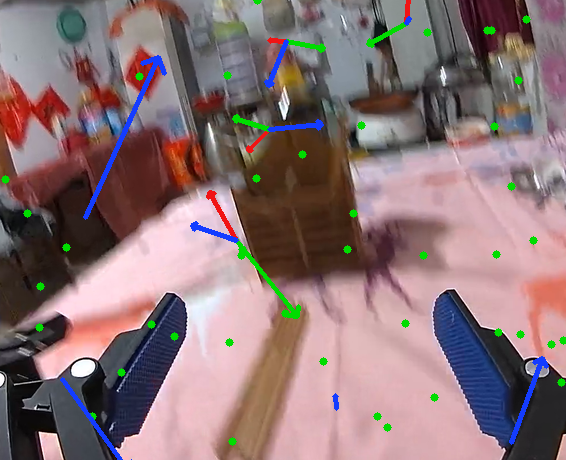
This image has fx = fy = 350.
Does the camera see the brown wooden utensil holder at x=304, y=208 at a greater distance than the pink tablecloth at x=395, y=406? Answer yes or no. Yes.
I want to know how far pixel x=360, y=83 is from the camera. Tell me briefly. 96.4 inches.
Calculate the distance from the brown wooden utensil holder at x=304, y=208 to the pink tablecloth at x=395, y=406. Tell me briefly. 10.0 inches
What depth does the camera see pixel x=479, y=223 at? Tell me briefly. Around 17.7 inches.
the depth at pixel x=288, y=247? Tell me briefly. Approximately 17.7 inches.
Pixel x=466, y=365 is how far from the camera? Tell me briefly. The depth is 3.3 inches.
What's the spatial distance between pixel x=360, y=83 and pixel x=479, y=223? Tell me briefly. About 90.7 inches apart.
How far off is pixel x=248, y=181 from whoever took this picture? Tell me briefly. The camera is 18.6 inches from pixel x=248, y=181.
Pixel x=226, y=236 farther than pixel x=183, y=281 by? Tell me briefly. Around 4.9 inches, I think.
